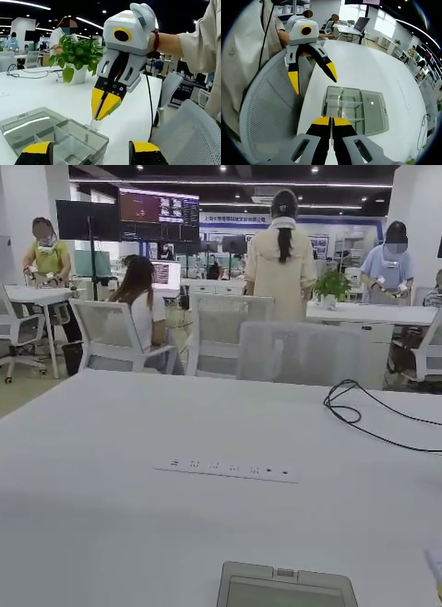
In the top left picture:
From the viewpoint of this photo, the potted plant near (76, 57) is 66.8 cm away.
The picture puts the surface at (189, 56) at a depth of 25.2 cm.
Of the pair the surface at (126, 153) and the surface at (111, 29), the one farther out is the surface at (126, 153).
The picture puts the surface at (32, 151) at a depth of 6.6 cm.
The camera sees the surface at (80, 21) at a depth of 518.6 cm.
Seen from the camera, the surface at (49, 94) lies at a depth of 49.2 cm.
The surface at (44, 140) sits 20.2 cm from the camera.
